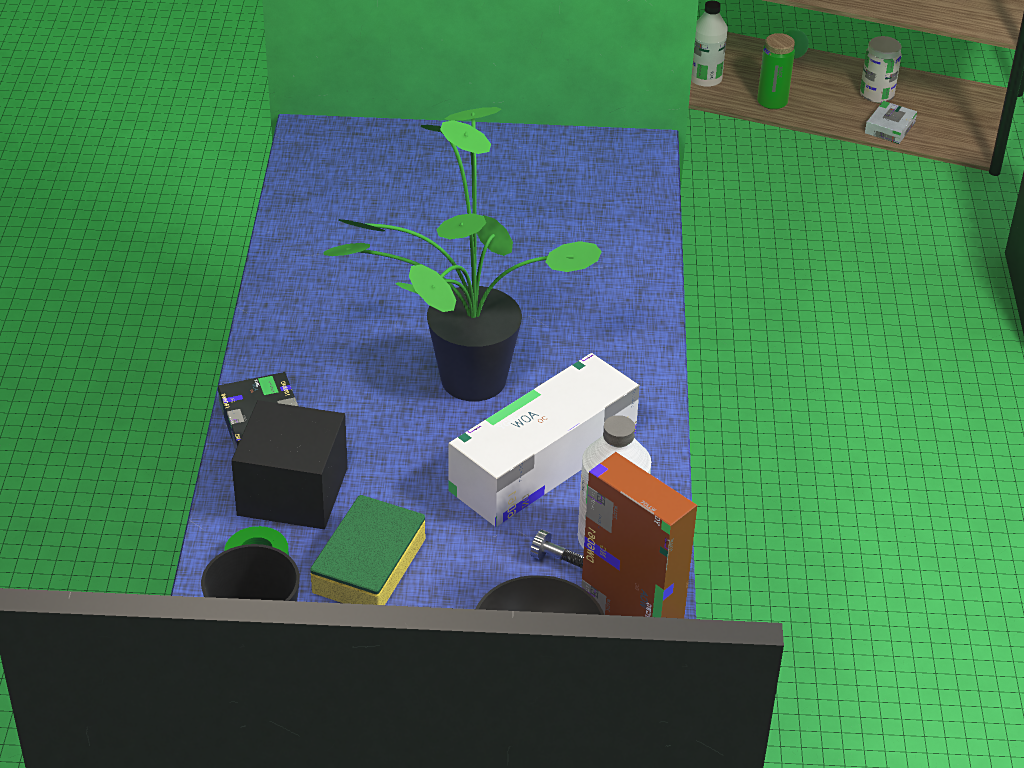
**what is distance of the bolt @ (553, 549) to the camera**
It's 1.99 meters away.

**Estimate, in the real 3D scene, the distance from the bolt @ (553, 549) to the sponge @ (368, 553).**
It's about 0.18 meters.

**farther from camera: the box @ (538, 439) or the surface at (230, 56)?**
The surface at (230, 56) is deeper.

